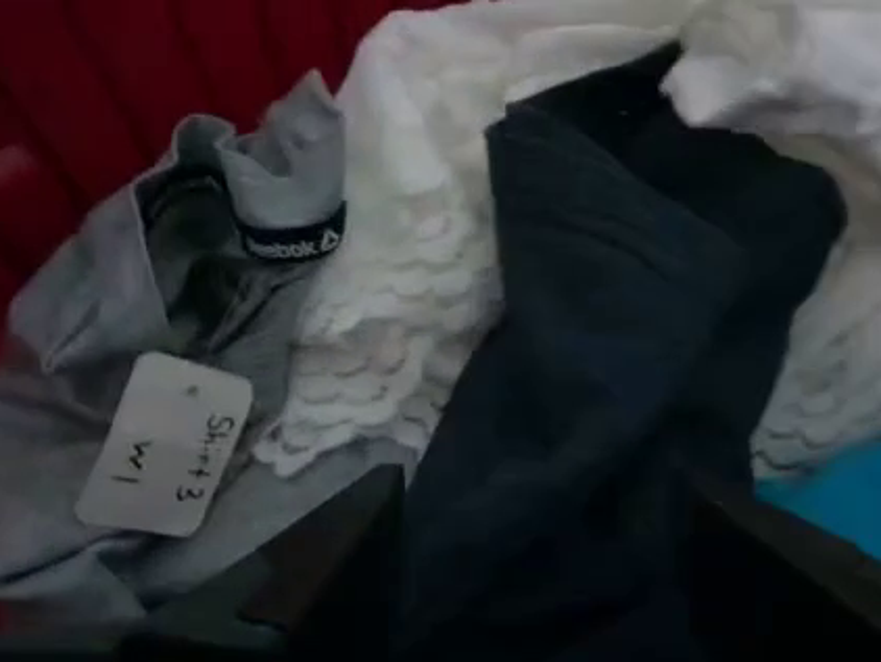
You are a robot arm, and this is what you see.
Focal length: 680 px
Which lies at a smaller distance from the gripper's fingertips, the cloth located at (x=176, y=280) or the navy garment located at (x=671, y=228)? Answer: the navy garment
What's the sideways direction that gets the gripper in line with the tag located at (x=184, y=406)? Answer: left
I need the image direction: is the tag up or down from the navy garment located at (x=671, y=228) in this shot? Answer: down
